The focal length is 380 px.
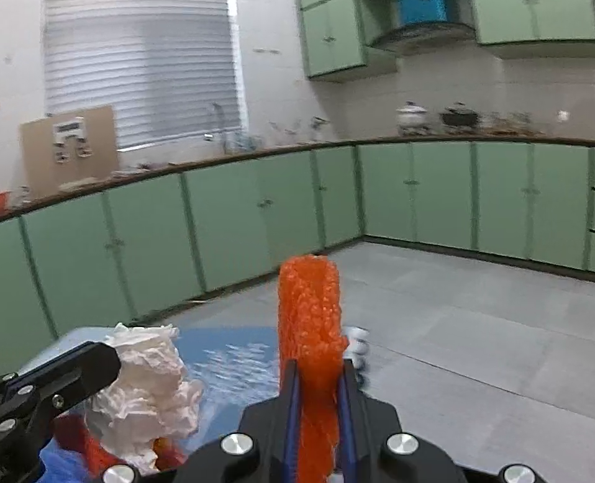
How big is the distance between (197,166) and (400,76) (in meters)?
1.843

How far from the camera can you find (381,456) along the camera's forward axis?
2.88 inches

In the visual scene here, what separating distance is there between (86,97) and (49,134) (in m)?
0.479

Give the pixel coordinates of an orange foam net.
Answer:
(310, 333)

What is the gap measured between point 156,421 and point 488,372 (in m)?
1.266

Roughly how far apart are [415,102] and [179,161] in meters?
1.849

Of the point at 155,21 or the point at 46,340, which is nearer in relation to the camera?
the point at 46,340

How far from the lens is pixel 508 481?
0.058 meters

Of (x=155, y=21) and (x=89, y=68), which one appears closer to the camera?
(x=89, y=68)

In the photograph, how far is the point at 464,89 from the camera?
2425mm

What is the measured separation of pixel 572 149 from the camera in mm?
1559

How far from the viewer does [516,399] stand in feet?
3.159

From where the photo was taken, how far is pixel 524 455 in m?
0.747

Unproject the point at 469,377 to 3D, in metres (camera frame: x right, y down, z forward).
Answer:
(0.576, 0.447, 1.129)

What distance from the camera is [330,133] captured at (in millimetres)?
3218

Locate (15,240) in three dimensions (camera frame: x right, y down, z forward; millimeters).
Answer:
(-1271, -41, 1378)

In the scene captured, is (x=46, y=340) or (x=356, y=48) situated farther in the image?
(x=356, y=48)

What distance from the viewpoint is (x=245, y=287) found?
2.254 meters
